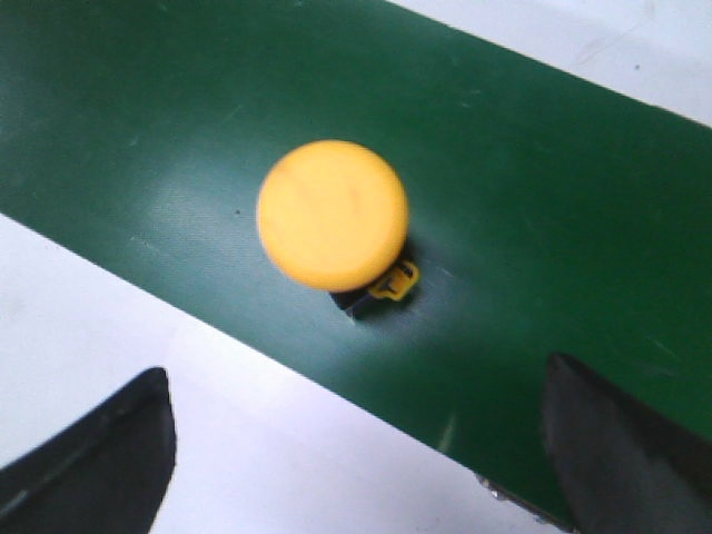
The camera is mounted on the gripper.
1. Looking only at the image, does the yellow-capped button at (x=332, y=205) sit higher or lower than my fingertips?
The yellow-capped button at (x=332, y=205) is higher in the image.
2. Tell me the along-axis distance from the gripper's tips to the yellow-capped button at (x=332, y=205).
That'd be 3.0 cm.
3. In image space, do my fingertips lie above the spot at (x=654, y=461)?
Yes.
